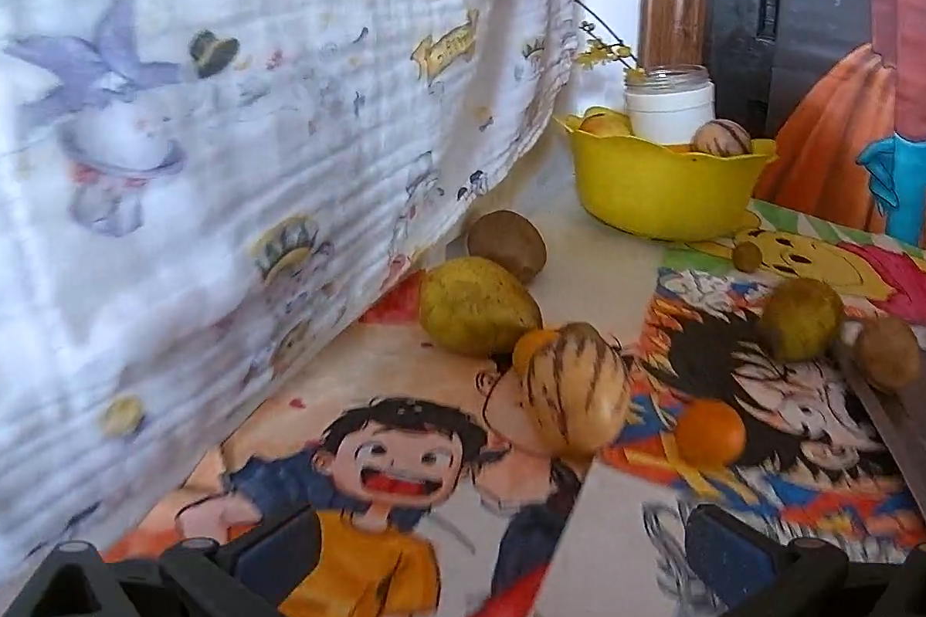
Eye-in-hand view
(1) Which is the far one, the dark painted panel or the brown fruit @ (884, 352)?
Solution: the dark painted panel
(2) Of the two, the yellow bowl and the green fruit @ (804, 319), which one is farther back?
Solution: the yellow bowl
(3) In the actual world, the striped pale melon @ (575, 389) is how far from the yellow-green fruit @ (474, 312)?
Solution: 0.090 metres
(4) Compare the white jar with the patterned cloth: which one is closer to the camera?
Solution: the patterned cloth
